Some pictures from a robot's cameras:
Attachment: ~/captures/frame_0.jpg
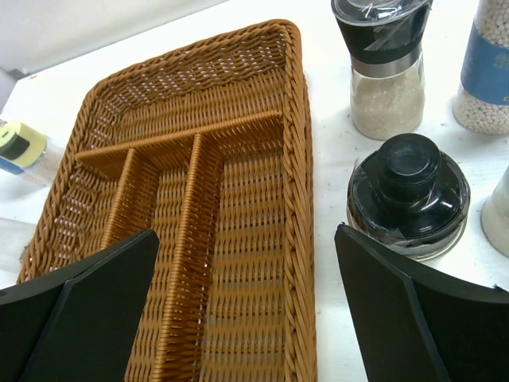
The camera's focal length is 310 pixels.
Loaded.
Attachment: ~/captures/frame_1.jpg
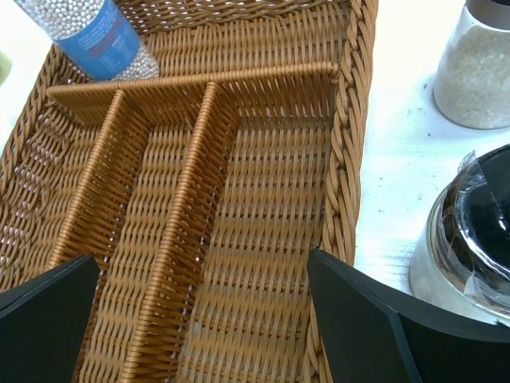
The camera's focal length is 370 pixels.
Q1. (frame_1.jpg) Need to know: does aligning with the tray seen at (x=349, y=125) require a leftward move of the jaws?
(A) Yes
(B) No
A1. (B)

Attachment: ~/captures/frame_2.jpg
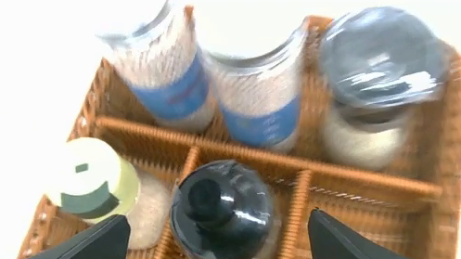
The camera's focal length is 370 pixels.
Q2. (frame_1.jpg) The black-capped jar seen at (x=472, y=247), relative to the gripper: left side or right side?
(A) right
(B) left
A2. (A)

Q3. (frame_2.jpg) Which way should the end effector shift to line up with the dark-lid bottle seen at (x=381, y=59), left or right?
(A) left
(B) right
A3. (B)

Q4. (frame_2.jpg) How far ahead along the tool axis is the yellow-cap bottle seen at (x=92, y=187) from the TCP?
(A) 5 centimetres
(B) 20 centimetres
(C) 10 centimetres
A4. (A)

